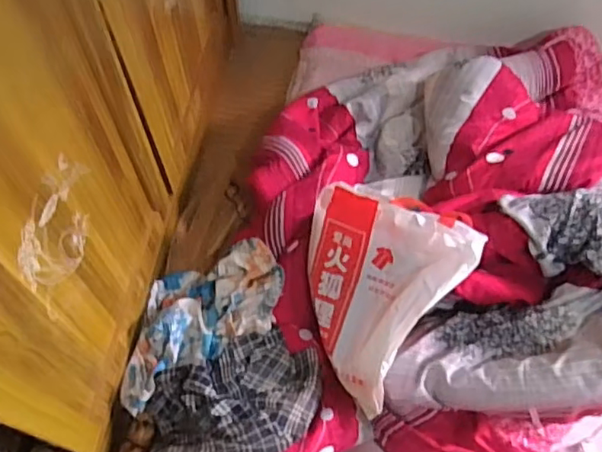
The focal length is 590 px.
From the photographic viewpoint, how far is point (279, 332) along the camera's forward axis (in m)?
1.105

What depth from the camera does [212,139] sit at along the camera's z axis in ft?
4.747

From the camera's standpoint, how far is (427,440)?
3.365 feet

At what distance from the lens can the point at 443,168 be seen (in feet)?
4.068

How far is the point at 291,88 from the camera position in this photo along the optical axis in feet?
5.078

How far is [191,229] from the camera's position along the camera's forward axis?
135.8 cm

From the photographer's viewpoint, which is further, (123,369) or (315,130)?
(315,130)

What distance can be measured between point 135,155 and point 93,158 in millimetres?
148

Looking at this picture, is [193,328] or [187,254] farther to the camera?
[187,254]

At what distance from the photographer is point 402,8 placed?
5.298ft

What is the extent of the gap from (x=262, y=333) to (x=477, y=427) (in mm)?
420

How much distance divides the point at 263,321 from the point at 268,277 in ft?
0.299

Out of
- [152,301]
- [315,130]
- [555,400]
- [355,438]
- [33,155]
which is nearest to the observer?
[33,155]

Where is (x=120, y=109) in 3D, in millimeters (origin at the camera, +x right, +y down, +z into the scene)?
(-299, -192, 987)

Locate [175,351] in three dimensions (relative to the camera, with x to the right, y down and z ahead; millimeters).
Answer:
(-241, 242, 1117)

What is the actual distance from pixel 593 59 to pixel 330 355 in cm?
89.5

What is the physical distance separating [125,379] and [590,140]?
1.026 metres

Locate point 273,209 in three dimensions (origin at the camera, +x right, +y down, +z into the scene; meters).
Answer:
(-0.057, -0.032, 1.236)

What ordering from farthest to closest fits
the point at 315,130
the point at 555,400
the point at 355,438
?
the point at 315,130
the point at 355,438
the point at 555,400

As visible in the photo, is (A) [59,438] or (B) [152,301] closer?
(A) [59,438]

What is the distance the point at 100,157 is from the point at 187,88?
0.435 meters

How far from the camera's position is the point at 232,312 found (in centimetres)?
113.2

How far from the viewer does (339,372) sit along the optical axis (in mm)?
1059
